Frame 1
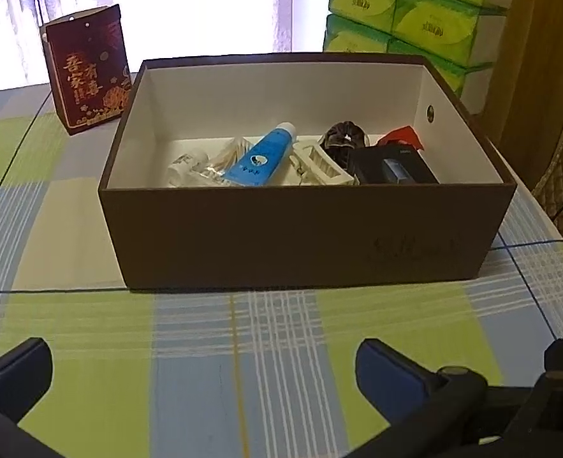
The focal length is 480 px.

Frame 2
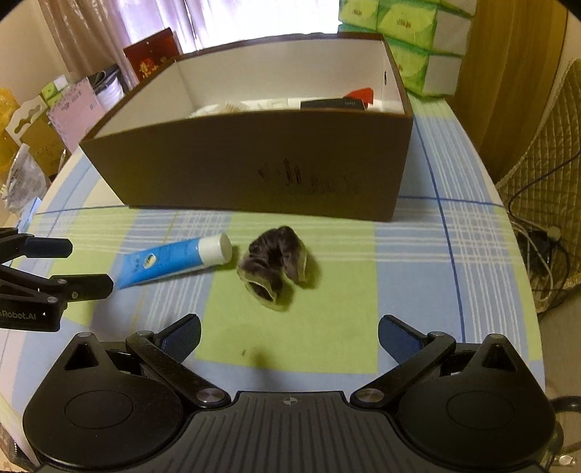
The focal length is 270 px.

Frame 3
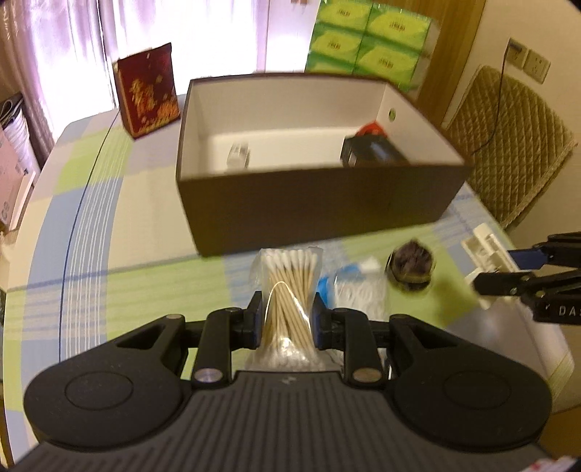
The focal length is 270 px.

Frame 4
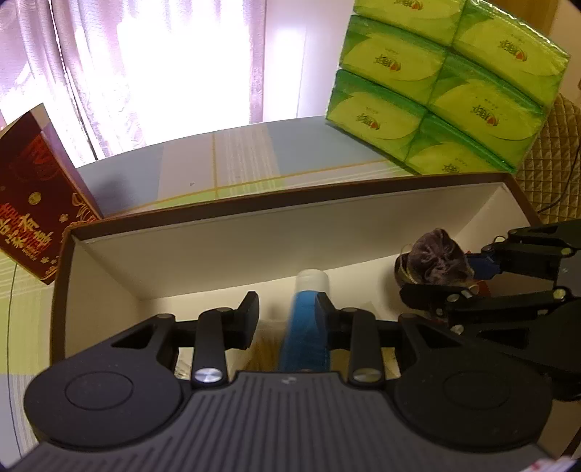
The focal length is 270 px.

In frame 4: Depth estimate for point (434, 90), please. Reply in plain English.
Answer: The camera sees point (434, 90) at a depth of 0.248 metres.
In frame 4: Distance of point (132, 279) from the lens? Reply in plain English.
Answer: From the lens, point (132, 279) is about 0.180 metres away.
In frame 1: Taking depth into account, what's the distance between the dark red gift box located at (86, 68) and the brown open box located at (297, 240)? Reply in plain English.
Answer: distance from the dark red gift box located at (86, 68) to the brown open box located at (297, 240) is roughly 0.371 metres
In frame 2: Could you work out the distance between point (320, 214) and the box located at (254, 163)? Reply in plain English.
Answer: As the crow flies, point (320, 214) to the box located at (254, 163) is 0.082 metres.
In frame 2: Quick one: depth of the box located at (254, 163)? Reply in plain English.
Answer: The box located at (254, 163) has a depth from the camera of 0.219 metres.
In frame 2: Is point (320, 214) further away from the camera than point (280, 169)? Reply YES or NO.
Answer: YES
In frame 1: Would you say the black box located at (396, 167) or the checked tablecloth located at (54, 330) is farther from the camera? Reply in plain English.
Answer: Between the black box located at (396, 167) and the checked tablecloth located at (54, 330), the one lying at greater depth is the black box.
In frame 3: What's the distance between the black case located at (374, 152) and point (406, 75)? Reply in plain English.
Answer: The distance separating the black case located at (374, 152) and point (406, 75) is roughly 0.238 metres.
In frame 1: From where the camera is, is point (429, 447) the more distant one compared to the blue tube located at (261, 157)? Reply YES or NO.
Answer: NO
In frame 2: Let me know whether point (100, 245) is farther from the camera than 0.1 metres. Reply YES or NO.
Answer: YES
